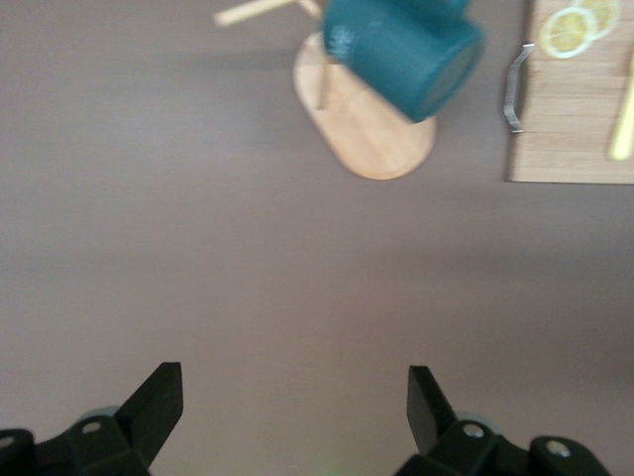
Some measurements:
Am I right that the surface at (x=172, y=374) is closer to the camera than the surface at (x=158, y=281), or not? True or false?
true
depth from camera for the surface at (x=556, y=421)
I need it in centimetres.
61.8 centimeters
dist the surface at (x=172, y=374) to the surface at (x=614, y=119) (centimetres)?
60.5 centimeters
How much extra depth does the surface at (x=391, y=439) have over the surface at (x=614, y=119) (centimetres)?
13.9 centimeters
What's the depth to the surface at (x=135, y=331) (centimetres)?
61.4 centimeters
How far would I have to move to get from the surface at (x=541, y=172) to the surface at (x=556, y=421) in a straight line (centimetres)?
40.8 centimeters
